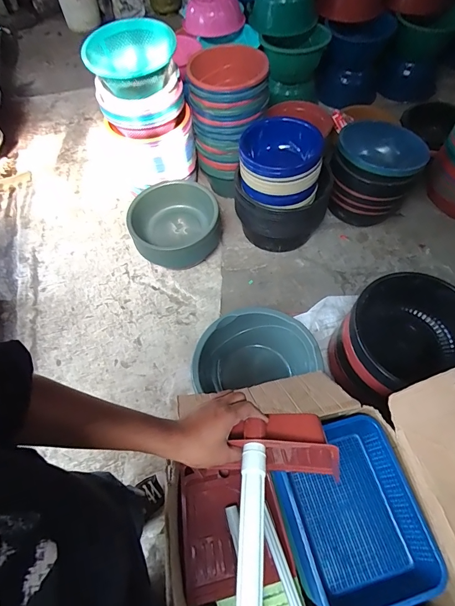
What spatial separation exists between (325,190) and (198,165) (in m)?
0.66

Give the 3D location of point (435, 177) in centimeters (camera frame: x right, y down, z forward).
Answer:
(96.5, -58.2, 167.5)

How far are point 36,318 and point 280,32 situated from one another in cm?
181.4

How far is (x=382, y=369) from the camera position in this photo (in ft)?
3.46

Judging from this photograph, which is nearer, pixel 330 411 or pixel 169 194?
pixel 330 411

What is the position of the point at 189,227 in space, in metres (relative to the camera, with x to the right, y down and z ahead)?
(-0.178, -0.349, 1.658)

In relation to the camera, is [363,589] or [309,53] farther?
[309,53]

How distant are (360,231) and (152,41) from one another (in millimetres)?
1168

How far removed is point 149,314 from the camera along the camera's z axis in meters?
1.54

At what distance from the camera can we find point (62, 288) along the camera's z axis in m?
1.59

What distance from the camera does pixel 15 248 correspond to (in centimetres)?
165.4

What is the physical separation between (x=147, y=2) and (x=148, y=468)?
2671 mm

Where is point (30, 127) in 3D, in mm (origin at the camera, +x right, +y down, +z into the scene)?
(-1113, -989, 1990)

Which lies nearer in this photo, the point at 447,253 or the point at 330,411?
the point at 330,411

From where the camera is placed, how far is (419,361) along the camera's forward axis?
115.9 cm

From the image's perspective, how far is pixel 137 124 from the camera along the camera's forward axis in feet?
4.21

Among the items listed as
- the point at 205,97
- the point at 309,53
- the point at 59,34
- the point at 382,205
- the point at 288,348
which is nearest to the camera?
the point at 288,348

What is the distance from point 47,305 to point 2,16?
5.860 ft

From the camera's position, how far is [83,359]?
1.45 metres

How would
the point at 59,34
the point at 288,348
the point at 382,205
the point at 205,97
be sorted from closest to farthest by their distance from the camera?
the point at 288,348 < the point at 205,97 < the point at 382,205 < the point at 59,34

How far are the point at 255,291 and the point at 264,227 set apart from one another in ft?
0.91

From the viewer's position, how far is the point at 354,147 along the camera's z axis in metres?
1.56

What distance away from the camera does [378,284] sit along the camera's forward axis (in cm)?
113.3
